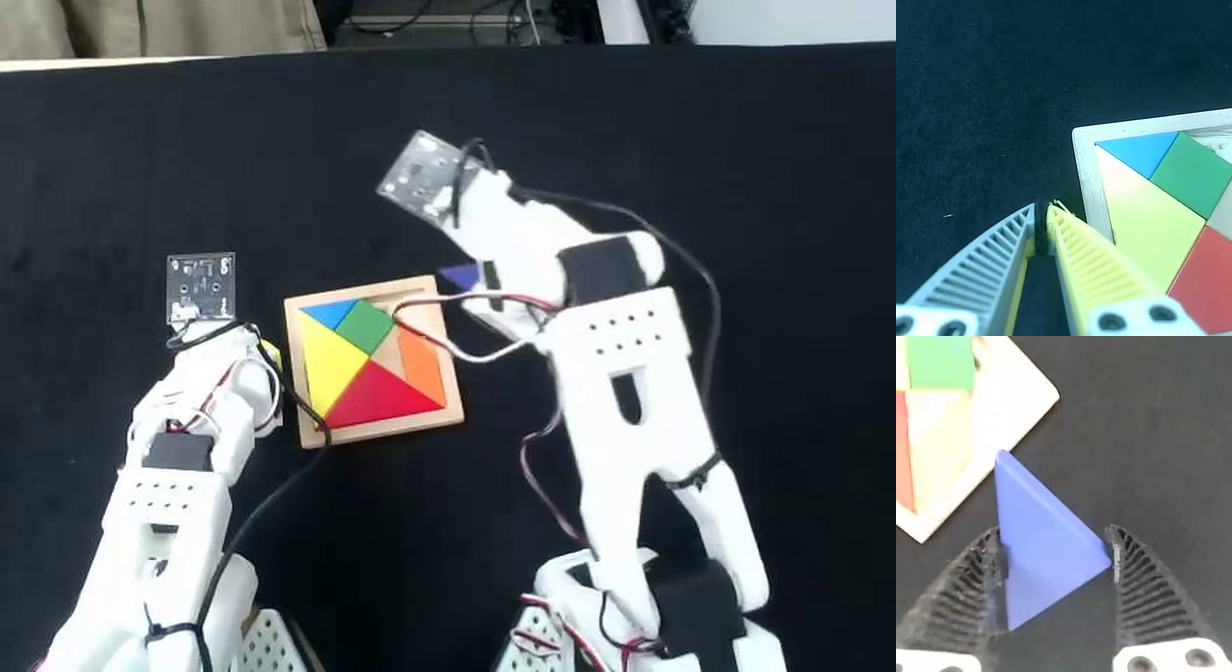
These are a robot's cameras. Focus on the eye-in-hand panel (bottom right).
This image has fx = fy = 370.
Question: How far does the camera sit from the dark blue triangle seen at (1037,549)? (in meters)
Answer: It's 0.128 meters away.

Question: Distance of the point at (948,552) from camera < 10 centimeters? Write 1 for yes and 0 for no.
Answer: 0

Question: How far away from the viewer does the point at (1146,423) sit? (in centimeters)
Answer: Close to 25.5 centimeters.

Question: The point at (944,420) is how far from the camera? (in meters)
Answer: Roughly 0.215 meters from the viewpoint.

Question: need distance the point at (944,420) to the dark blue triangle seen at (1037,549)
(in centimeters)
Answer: 12.3 centimeters or so.

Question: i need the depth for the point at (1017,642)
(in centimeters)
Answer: It's about 24.8 centimeters away.

